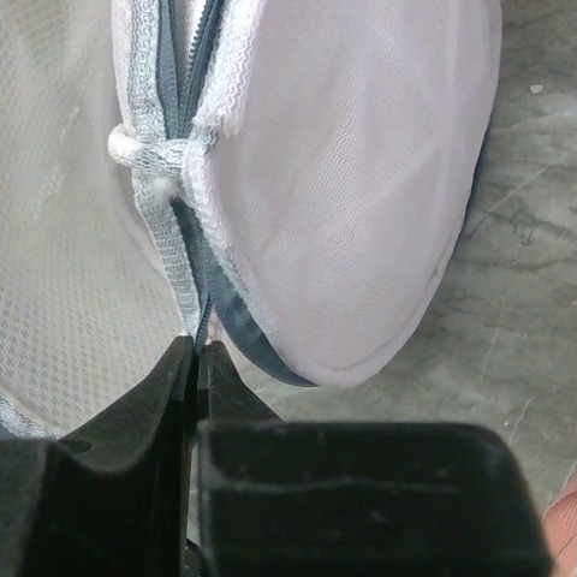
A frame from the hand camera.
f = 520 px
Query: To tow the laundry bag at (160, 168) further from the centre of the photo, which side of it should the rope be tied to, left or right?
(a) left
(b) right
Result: a
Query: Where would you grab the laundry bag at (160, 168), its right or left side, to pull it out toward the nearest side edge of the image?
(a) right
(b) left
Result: b
